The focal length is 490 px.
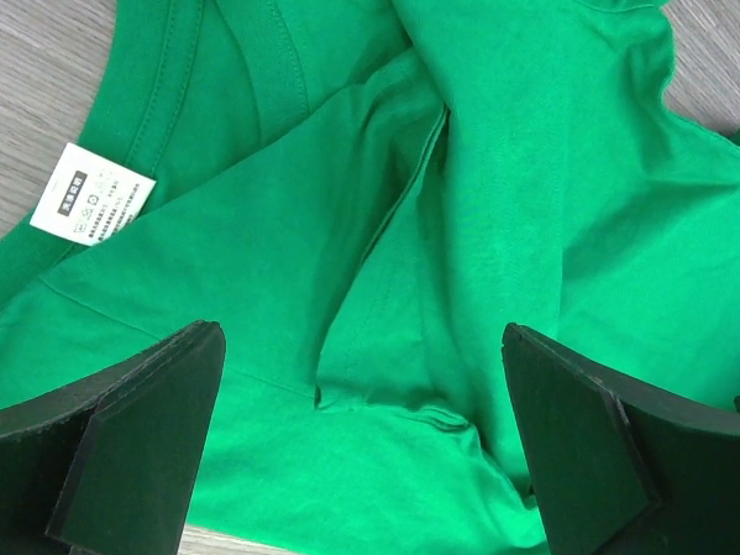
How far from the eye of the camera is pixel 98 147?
0.551ft

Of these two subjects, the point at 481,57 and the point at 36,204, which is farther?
the point at 481,57

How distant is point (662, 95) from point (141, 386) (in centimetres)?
25.1

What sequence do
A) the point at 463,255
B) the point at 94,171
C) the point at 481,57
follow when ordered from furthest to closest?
1. the point at 463,255
2. the point at 481,57
3. the point at 94,171

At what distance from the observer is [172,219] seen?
0.593 feet

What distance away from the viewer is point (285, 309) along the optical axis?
8.18 inches

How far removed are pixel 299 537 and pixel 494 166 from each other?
211 millimetres

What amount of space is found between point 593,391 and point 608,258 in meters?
0.196

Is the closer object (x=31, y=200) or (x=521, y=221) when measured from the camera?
(x=31, y=200)

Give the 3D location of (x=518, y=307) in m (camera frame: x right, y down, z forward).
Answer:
(0.068, 0.013, 0.221)

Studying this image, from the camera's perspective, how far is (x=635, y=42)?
22.3 centimetres

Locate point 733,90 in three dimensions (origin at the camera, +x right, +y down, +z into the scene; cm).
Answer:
(19.9, -10.2, 26.2)

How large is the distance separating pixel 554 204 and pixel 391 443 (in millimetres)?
144

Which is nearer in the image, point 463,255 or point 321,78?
point 321,78

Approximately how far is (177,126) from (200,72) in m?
0.021

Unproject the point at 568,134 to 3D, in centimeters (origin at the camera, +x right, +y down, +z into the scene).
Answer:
(9.3, -6.7, 22.6)

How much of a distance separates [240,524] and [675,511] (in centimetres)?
22.1

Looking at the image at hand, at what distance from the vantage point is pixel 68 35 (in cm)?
15.7

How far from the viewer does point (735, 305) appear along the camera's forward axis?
32.1 cm

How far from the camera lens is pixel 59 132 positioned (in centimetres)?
16.5

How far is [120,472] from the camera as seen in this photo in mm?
88

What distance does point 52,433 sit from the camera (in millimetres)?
70

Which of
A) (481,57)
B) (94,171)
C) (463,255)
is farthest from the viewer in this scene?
(463,255)
